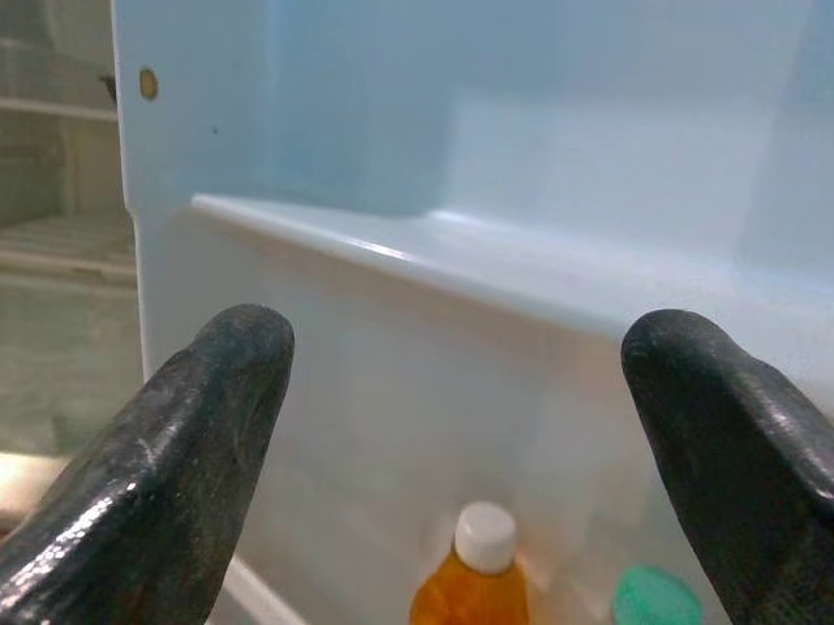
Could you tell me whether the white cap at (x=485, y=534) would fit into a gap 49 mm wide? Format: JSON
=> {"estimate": true}
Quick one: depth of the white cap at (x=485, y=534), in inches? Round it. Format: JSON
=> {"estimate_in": 10}
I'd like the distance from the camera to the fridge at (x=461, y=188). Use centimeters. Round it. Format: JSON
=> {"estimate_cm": 24}
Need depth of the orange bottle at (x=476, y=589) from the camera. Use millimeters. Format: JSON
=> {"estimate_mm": 246}
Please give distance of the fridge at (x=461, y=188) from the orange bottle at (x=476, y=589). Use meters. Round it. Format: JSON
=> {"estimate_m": 0.19}
